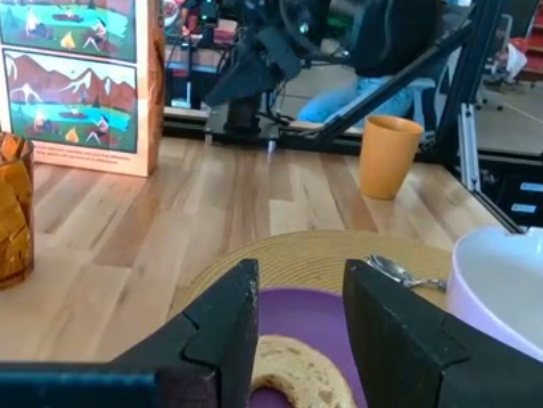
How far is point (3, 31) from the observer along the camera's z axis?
1.650ft

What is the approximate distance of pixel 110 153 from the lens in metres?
0.567

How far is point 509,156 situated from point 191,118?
590 millimetres

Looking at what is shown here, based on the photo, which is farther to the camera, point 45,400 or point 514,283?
point 514,283

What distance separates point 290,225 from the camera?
0.510m

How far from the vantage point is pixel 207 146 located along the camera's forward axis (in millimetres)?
719

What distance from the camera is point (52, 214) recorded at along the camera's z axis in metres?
0.468

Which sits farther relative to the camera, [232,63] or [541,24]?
[541,24]

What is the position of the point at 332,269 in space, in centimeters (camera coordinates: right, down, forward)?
(6.1, 6.6, 43.4)

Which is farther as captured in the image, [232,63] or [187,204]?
[187,204]

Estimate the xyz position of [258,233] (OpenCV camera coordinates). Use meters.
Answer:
(-0.015, 0.033, 0.485)

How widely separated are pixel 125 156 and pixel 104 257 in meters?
0.198

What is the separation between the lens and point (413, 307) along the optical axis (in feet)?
0.255

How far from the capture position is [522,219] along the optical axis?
0.812 meters

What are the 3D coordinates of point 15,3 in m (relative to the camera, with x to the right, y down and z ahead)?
(-0.295, -0.231, 0.488)

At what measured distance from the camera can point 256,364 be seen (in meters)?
0.281

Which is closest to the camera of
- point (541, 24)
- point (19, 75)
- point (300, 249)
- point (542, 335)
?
point (542, 335)

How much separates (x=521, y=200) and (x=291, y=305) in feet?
2.099

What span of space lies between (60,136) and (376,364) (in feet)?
1.881

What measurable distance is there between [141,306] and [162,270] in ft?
0.171

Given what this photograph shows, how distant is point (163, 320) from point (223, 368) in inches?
11.88

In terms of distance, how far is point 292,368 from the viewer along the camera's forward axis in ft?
0.914

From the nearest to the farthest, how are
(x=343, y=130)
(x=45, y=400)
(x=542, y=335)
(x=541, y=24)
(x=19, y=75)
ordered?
(x=45, y=400) < (x=542, y=335) < (x=19, y=75) < (x=343, y=130) < (x=541, y=24)
